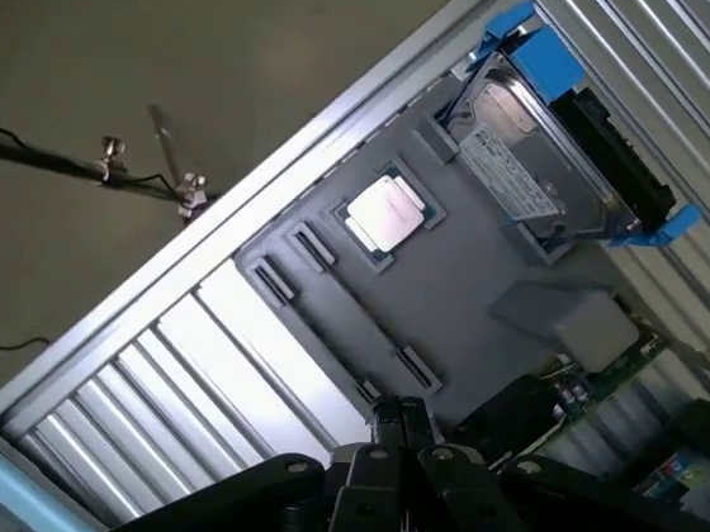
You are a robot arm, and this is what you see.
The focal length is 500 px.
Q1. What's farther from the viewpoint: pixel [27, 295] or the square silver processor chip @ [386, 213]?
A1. pixel [27, 295]

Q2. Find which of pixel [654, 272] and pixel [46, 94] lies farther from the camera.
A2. pixel [46, 94]

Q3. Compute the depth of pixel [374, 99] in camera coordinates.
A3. 35.8cm

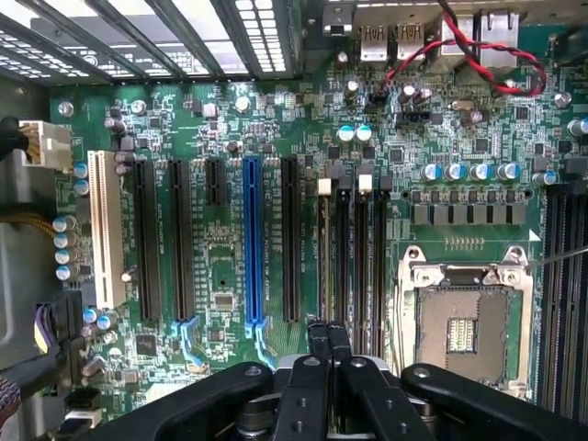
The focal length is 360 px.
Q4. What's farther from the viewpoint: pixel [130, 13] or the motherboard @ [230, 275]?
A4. the motherboard @ [230, 275]

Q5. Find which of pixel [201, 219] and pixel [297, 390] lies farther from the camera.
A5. pixel [201, 219]

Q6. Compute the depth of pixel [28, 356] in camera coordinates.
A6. 19.1cm

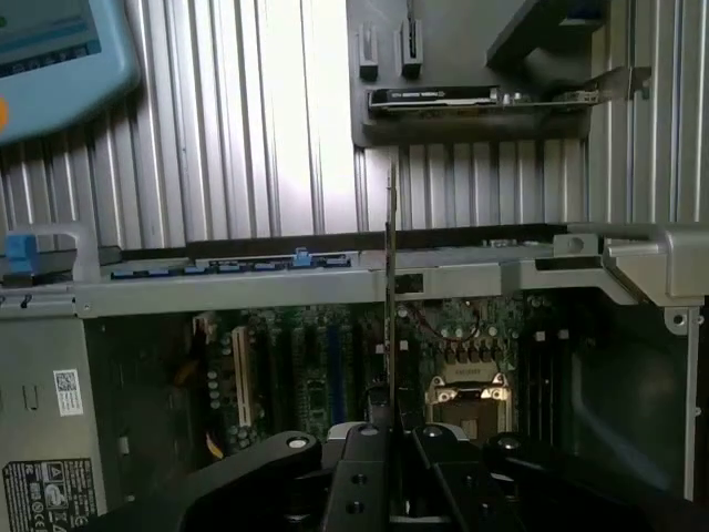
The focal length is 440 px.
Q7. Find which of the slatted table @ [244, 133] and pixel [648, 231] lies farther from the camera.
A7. the slatted table @ [244, 133]

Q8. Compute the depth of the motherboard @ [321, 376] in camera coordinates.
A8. 38.6cm

